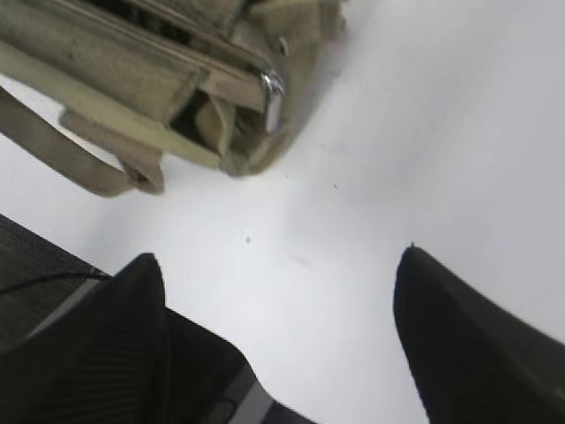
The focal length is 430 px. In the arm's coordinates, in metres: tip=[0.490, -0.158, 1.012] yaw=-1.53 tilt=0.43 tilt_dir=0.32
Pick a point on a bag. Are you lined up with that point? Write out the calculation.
Bag: pixel (195, 79)
Spot straight below the gripper: (311, 222)
Offset right in the picture ≈ -0.040 m
Offset up in the picture ≈ 0.073 m
Picture right, in the arm's axes = (cos(yaw), sin(yaw)) = (cos(-1.53), sin(-1.53)) = (0.041, -0.999)
Picture up, in the arm's axes = (-sin(yaw), cos(yaw)) = (0.999, 0.041)
Move = offset right × picture right + offset up × picture up = -0.040 × (0.041, -0.999) + 0.073 × (0.999, 0.041) = (0.071, 0.043) m
Goal = tip + move = (0.490, -0.158) + (0.071, 0.043) = (0.561, -0.115) m
Length of the move = √(0.071² + 0.043²) = 0.083 m
Lined up (within 0.02 m)? 0.083 ≥ 0.02, so no
